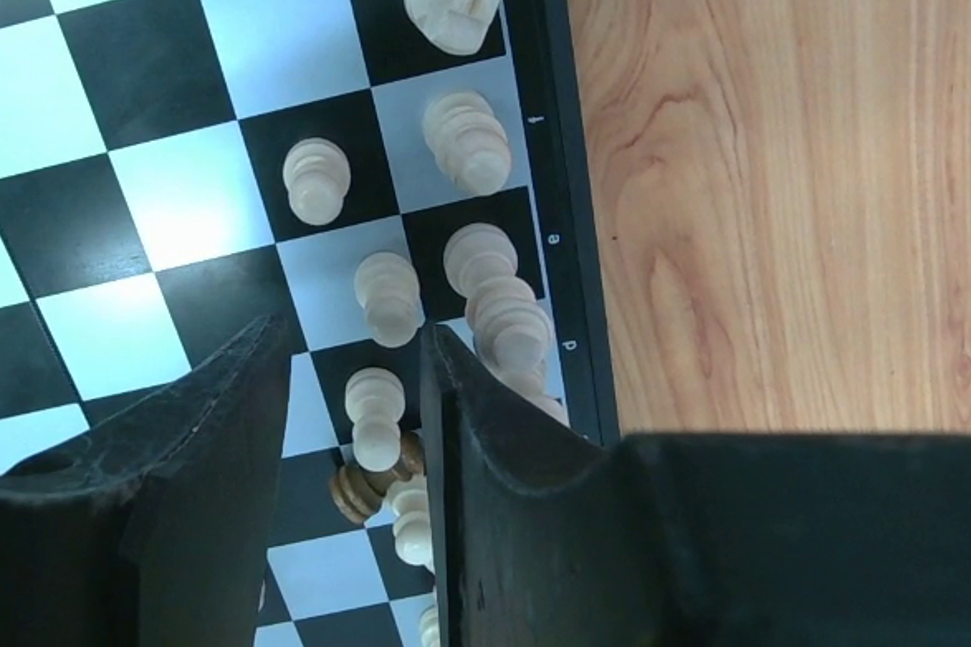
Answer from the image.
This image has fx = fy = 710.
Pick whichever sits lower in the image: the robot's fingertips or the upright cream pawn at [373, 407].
the upright cream pawn at [373, 407]
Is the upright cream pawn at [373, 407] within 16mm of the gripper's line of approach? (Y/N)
N
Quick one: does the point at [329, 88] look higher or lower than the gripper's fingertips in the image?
higher
